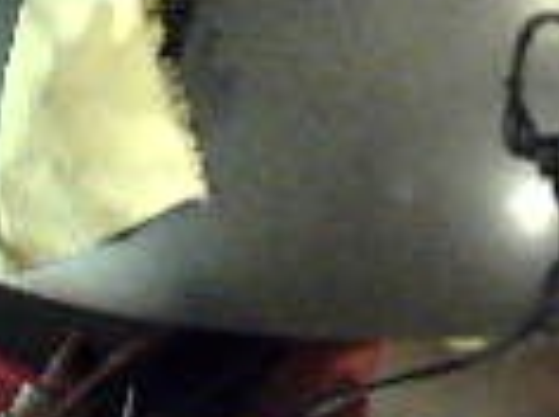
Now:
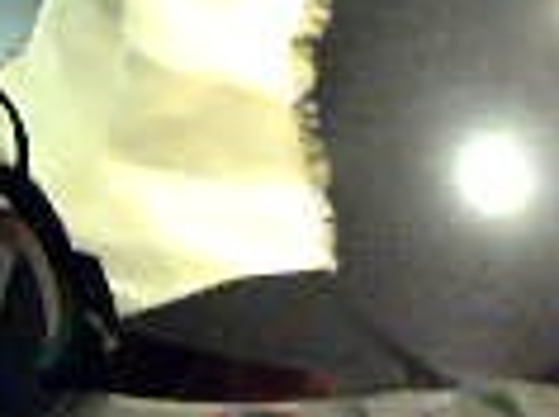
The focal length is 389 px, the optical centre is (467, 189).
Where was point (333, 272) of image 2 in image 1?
[207, 199]
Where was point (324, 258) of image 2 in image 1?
[197, 187]
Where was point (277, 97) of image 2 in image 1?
[141, 59]
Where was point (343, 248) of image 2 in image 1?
[223, 179]
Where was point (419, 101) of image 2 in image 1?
[247, 31]
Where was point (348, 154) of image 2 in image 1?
[202, 90]
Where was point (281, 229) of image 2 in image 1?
[159, 165]
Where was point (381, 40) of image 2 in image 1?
[212, 0]
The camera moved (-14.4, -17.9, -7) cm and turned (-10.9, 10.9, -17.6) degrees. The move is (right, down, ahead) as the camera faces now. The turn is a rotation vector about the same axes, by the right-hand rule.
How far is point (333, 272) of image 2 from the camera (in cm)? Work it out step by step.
Match in image 1: (207, 199)
Lens distortion: too large to triangulate
Depth ≈ 30.3 cm
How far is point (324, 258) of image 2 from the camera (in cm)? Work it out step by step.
Match in image 1: (197, 187)
Lens distortion: too large to triangulate
Depth ≈ 28.7 cm
